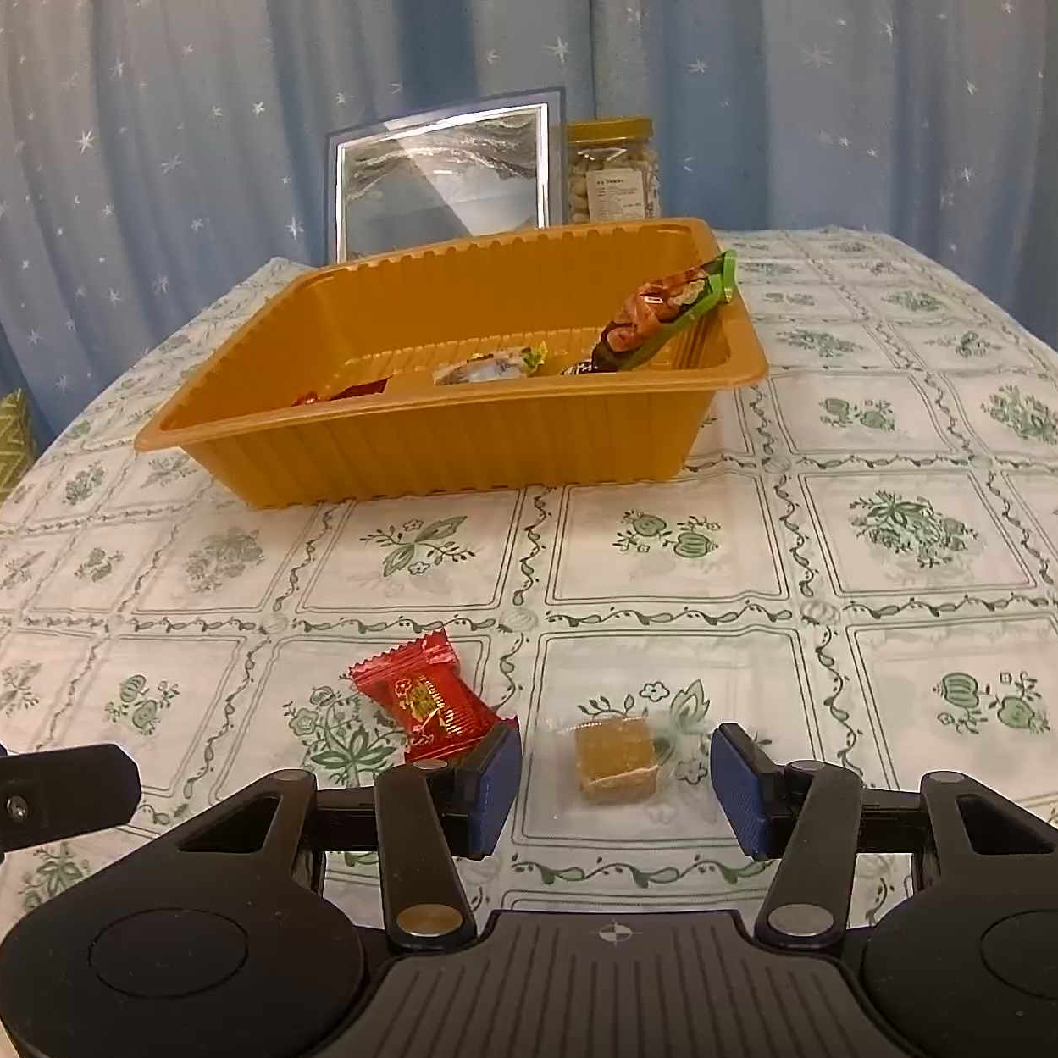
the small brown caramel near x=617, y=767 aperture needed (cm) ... 2.1
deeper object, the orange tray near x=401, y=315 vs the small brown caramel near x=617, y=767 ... orange tray
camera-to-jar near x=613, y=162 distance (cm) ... 45.6
